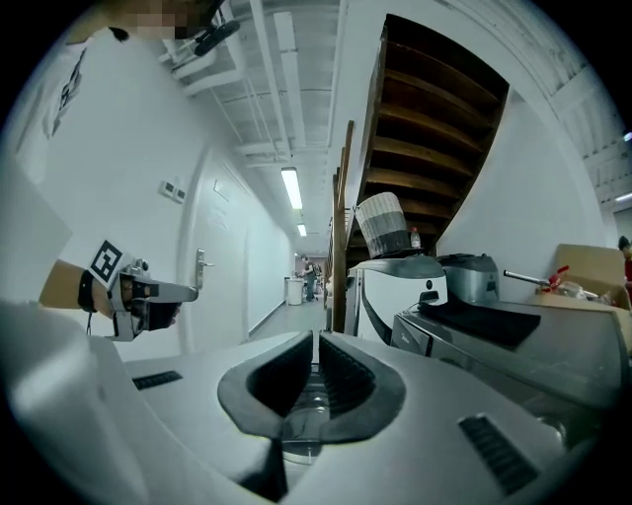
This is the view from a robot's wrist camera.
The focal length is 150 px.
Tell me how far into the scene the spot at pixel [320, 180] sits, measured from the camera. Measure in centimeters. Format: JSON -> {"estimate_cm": 239.3}
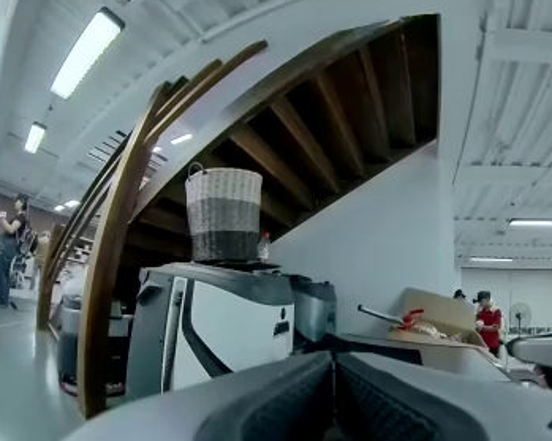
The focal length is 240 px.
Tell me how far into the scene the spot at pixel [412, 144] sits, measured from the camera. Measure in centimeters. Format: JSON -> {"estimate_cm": 192.1}
